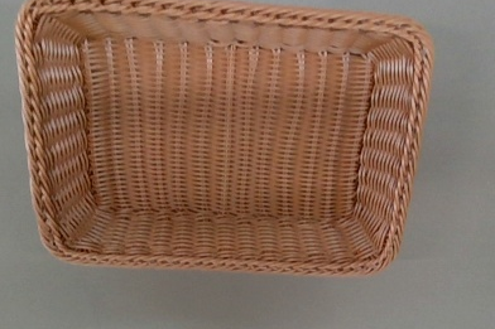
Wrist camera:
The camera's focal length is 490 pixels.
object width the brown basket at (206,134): 24 centimeters
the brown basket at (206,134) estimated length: 34 centimeters
